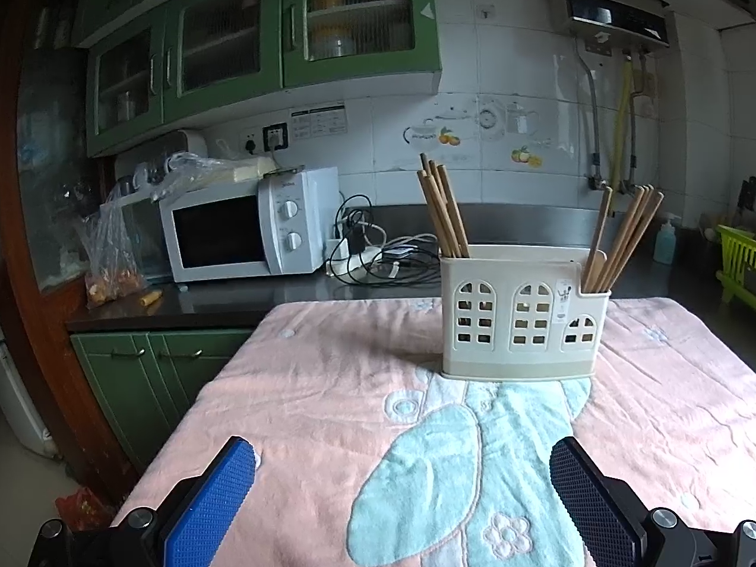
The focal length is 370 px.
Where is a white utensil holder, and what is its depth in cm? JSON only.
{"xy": [519, 318], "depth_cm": 37.8}
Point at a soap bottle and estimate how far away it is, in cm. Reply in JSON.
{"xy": [664, 248], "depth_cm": 90.3}
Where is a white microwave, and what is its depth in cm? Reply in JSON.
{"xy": [265, 227], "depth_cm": 77.2}
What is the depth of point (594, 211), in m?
1.045
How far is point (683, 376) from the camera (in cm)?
37.9
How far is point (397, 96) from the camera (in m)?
0.940
